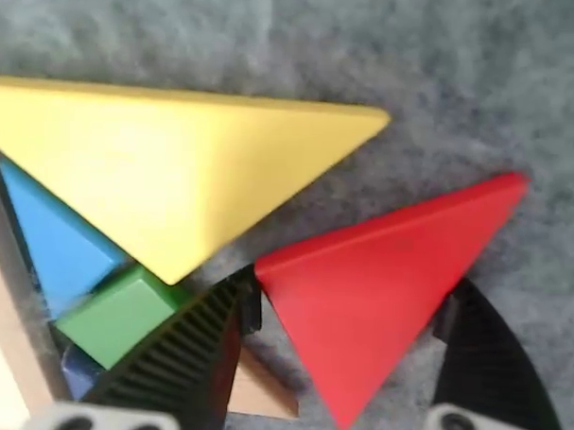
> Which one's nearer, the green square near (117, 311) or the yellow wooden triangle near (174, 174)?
The yellow wooden triangle
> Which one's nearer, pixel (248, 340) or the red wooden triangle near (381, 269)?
The red wooden triangle near (381, 269)
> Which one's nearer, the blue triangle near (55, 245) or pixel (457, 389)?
Pixel (457, 389)
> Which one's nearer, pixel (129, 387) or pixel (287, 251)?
Pixel (129, 387)
